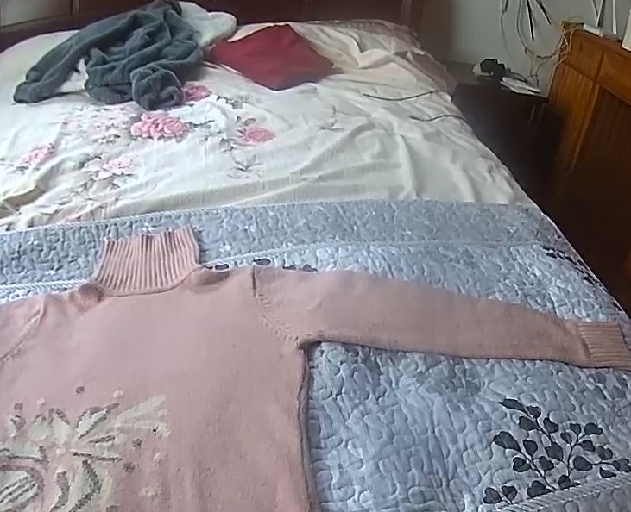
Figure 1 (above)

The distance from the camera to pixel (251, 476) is 20 inches.
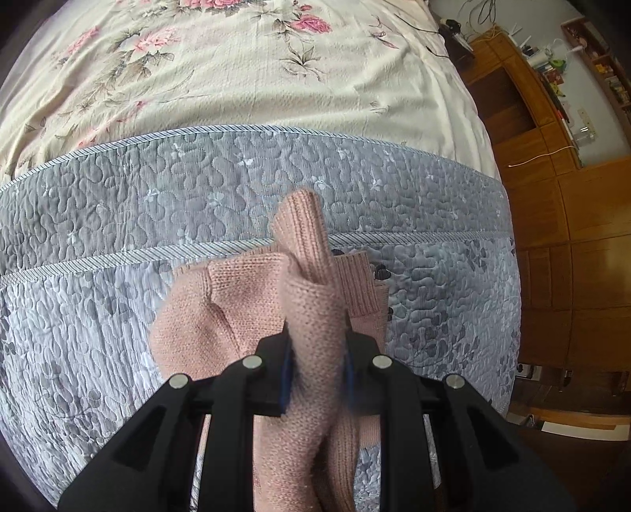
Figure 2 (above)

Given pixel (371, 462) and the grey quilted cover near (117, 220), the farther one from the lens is pixel (371, 462).
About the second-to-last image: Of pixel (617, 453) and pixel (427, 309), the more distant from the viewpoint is pixel (427, 309).
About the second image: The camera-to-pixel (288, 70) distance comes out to 12 inches.
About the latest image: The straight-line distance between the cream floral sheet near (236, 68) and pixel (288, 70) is 3 inches.
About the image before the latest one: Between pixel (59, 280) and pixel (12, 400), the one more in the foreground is pixel (12, 400).
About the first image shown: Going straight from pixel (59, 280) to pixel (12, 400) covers 11 inches.
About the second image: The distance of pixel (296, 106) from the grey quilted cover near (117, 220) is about 12 inches.
